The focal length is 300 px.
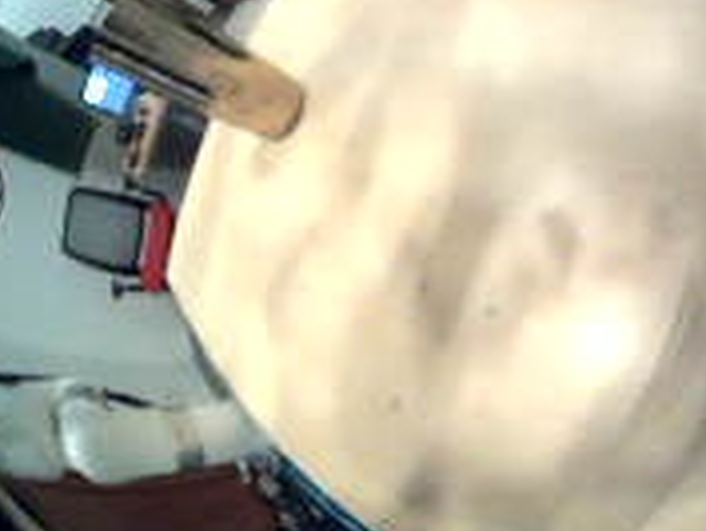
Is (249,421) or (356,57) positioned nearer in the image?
(356,57)

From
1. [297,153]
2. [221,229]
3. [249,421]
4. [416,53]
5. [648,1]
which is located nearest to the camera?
[648,1]

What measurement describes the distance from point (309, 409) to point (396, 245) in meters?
0.219

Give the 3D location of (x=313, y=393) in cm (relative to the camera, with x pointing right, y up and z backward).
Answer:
(-4.8, -14.3, -34.4)

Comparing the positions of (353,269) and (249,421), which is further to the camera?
(249,421)

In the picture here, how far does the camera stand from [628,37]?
0.392ft

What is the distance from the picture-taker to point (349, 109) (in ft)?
1.064

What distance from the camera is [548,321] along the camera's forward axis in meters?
0.185

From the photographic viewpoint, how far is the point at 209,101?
12.60 inches

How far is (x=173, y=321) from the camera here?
2.088 m

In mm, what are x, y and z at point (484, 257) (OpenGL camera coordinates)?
(99, 3, -217)

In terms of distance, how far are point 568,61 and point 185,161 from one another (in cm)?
252.7

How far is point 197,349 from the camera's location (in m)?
2.124

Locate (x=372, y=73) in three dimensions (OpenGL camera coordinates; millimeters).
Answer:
(15, 220, -302)

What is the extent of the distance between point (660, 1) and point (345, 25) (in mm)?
402

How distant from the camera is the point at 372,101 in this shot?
30.0 centimetres

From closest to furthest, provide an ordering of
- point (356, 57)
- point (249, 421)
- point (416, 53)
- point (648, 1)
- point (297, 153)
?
point (648, 1) → point (416, 53) → point (356, 57) → point (297, 153) → point (249, 421)

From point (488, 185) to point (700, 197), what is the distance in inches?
6.27

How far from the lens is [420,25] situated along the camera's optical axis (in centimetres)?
25.7

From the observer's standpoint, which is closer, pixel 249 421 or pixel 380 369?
pixel 380 369

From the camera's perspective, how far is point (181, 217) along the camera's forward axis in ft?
2.201

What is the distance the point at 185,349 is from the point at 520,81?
7.872 ft

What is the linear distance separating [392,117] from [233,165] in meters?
0.347
